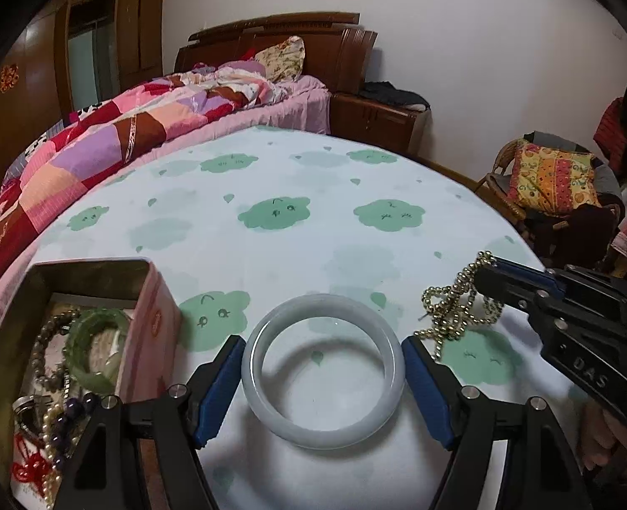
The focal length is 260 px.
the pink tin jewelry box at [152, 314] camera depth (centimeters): 11.2
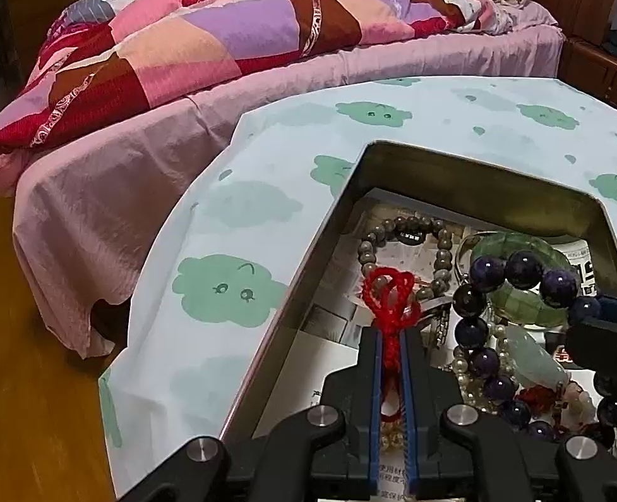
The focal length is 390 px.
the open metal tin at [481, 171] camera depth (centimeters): 20.5
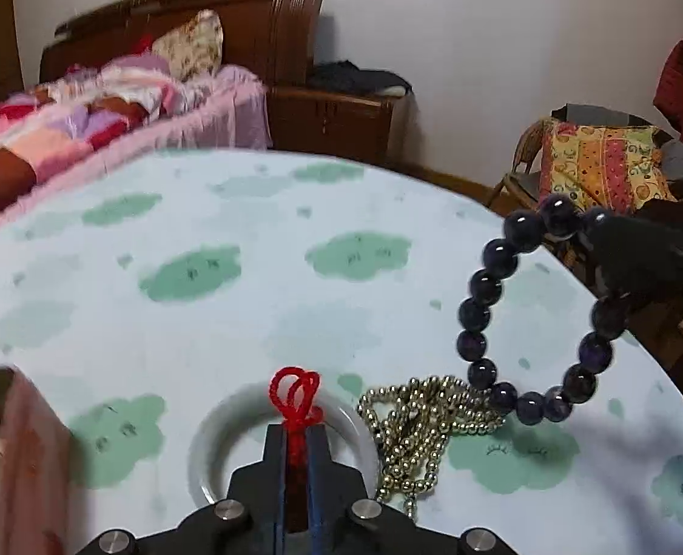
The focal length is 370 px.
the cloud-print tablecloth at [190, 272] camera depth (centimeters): 21.5
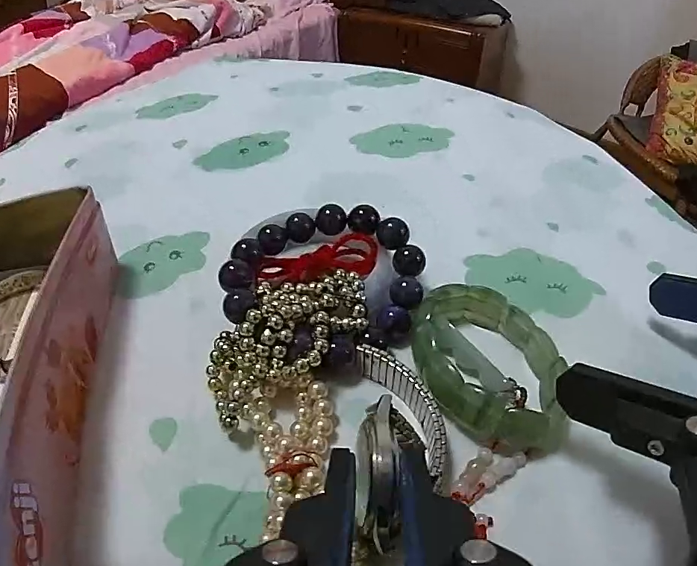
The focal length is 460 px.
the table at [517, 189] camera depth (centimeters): 25.8
